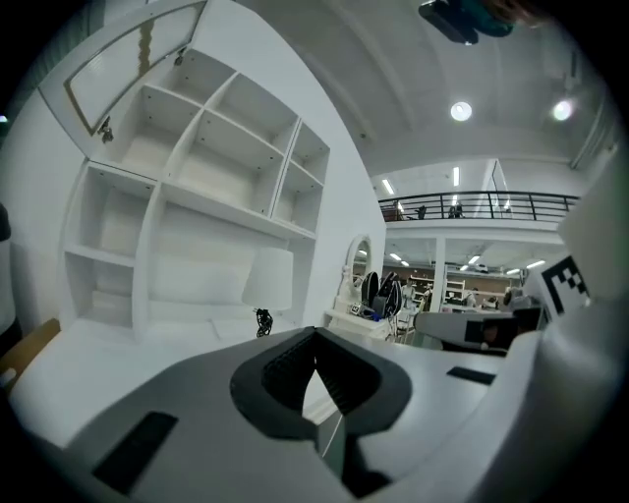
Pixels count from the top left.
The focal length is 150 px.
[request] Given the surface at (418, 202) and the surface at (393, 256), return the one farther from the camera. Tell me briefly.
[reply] The surface at (393, 256) lies farther out.
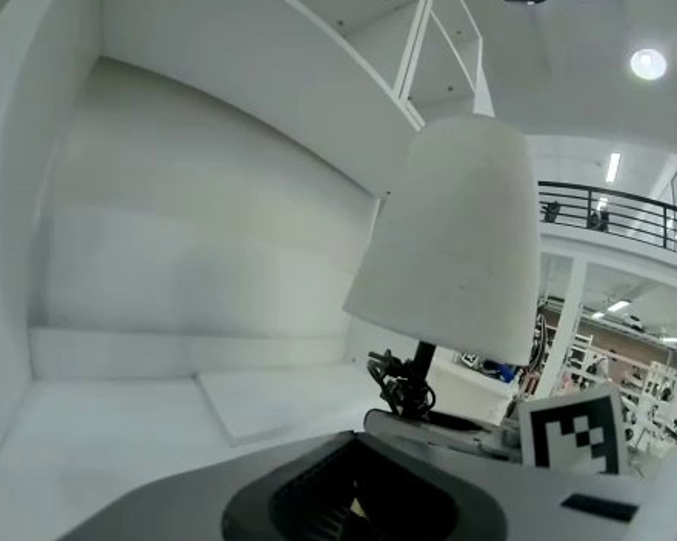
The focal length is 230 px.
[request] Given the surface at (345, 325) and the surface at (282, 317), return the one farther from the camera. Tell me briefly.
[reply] The surface at (345, 325) lies farther out.
